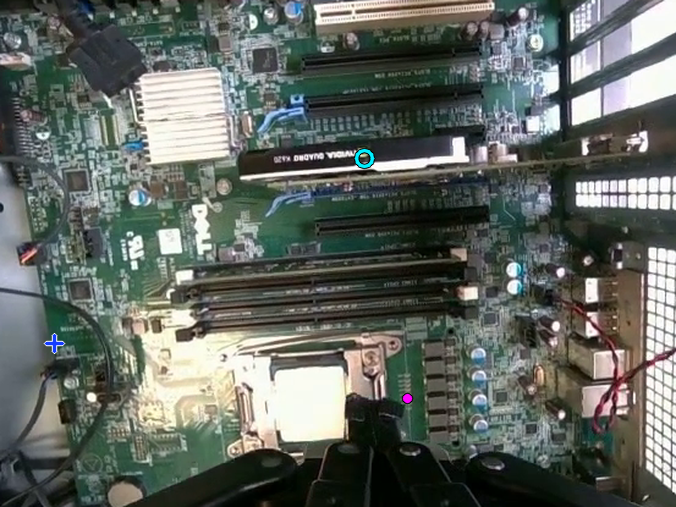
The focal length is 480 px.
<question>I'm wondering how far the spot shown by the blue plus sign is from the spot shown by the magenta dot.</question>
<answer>20.1 centimetres</answer>
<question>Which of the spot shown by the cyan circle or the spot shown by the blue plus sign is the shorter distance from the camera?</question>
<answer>the spot shown by the cyan circle</answer>
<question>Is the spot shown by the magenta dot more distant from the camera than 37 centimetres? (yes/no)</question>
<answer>no</answer>
